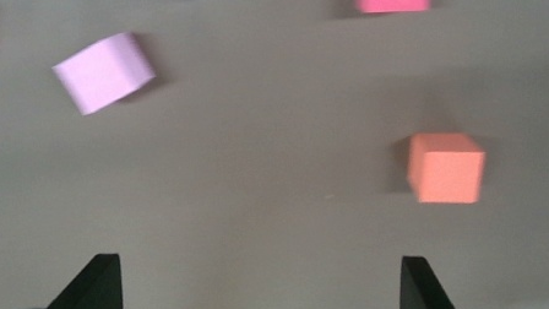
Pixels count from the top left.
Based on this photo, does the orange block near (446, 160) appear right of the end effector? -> yes
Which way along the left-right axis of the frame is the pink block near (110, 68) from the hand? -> left
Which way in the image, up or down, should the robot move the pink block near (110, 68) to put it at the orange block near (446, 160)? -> down
